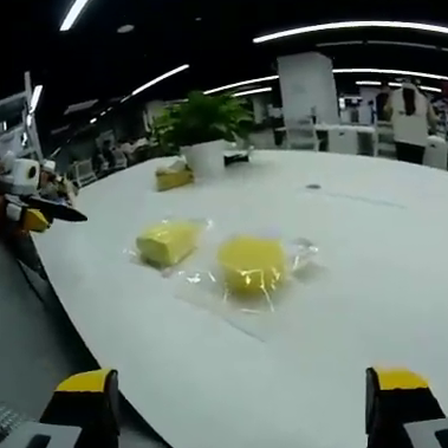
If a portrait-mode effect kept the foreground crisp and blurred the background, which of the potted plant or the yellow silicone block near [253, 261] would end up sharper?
The yellow silicone block.

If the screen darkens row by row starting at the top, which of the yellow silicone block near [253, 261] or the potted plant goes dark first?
The potted plant.

